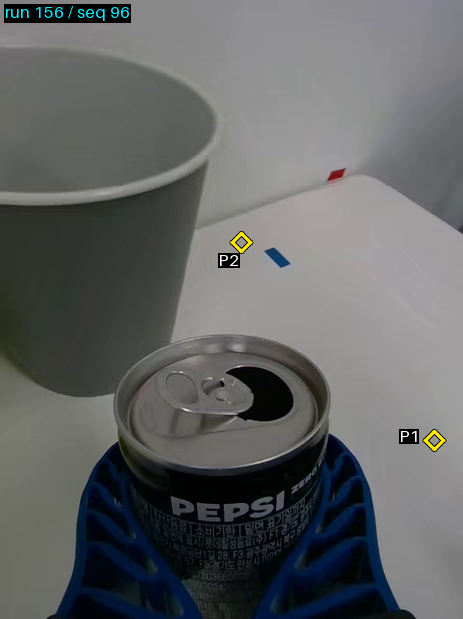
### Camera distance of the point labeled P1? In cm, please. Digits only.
37.1

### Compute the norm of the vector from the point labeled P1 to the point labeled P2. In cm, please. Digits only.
33.0

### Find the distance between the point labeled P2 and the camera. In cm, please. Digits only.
52.8

